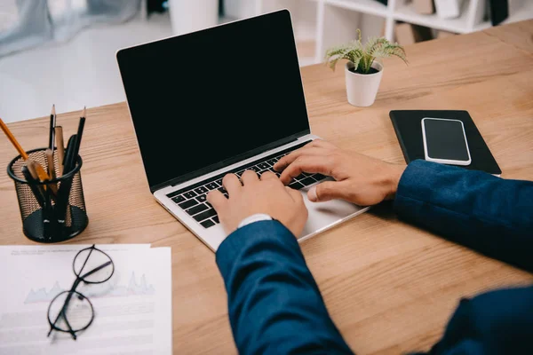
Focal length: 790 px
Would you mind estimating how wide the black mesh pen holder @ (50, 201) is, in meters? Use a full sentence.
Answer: The black mesh pen holder @ (50, 201) has a width of 0.086 m.
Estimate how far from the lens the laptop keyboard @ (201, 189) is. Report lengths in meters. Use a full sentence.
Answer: The camera is separated from the laptop keyboard @ (201, 189) by 1.095 m.
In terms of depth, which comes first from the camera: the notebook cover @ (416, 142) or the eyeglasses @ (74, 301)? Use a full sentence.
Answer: In the comparison between the notebook cover @ (416, 142) and the eyeglasses @ (74, 301), the closer to the camera is the eyeglasses.
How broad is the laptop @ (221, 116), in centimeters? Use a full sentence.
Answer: The laptop @ (221, 116) is roughly 33.4 cm across.
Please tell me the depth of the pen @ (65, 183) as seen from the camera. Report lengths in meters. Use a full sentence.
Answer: The distance from the camera to the pen @ (65, 183) is 0.984 m.
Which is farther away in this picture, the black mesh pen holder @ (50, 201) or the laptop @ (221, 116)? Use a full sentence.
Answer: Ranking the black mesh pen holder @ (50, 201) and the laptop @ (221, 116) by depth, the farther comes out as the laptop.
